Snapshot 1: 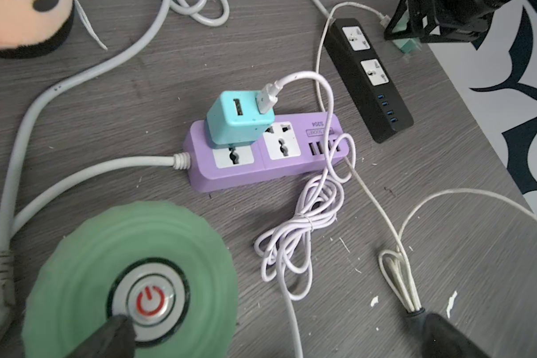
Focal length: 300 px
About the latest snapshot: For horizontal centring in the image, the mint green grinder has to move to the right.
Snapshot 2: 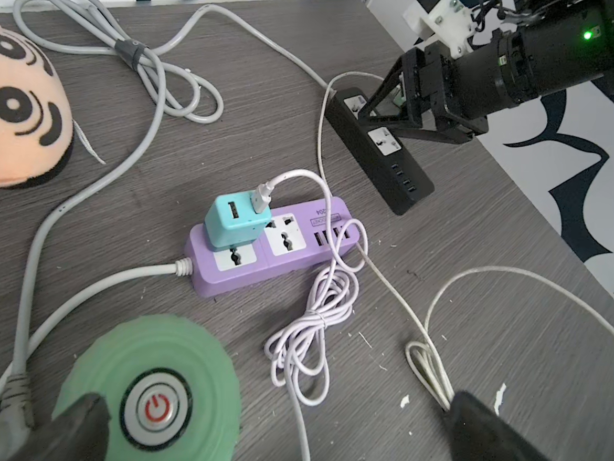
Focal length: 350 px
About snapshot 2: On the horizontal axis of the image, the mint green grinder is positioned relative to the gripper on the left.
